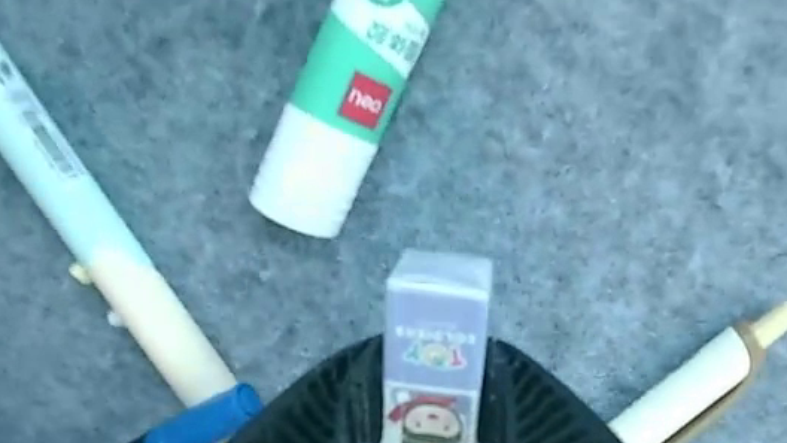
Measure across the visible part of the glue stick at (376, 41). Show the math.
Real size ≈ 1.9 cm
Opposite edges: (326, 17), (416, 60)
Apparent size = √((416 - 326)² + (60 - 17)²) = 100 px
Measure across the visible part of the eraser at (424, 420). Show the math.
Real size ≈ 1.6 cm
Opposite edges: (383, 417), (476, 424)
Apparent size = √((476 - 383)² + (424 - 417)²) = 93 px
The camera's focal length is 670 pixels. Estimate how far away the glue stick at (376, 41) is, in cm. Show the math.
Distance = focal length × real size / apparent size = 670 × 1.9 / 100 = 12.7 cm
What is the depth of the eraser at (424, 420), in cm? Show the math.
Distance = focal length × real size / apparent size = 670 × 1.6 / 93 = 11.5 cm
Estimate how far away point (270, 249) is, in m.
0.152
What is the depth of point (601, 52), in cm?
14.3
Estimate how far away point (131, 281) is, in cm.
14.5
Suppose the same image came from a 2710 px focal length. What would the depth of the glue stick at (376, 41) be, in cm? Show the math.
Distance = focal length × real size / apparent size = 2710 × 1.9 / 100 = 51.5 cm
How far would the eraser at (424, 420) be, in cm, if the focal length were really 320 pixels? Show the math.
Distance = focal length × real size / apparent size = 320 × 1.6 / 93 = 5.5 cm
